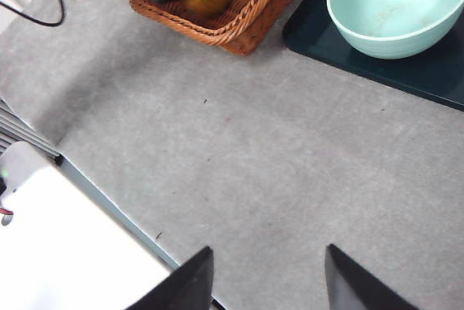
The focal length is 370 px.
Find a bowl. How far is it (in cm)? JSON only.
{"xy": [398, 8], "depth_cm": 36.9}
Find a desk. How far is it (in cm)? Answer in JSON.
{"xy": [286, 160], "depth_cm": 35.6}
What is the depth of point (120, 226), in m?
0.39
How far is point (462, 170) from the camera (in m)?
0.30
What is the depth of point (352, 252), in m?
0.30
